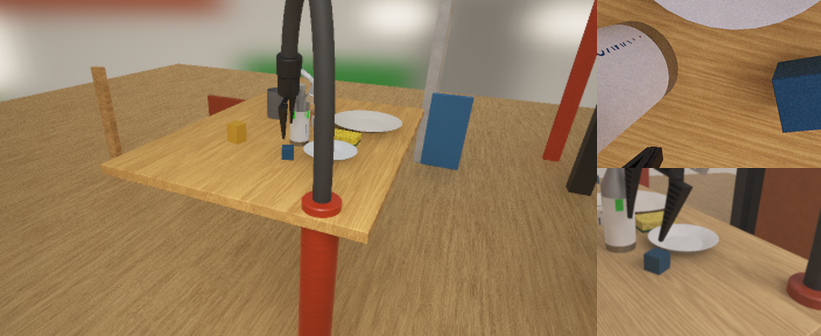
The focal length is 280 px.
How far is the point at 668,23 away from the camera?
0.641 feet

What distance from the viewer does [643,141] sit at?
0.244m

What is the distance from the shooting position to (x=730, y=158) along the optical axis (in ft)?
0.726

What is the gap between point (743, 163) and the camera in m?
0.219

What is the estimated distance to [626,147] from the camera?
0.830ft

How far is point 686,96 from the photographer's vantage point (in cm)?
21.3
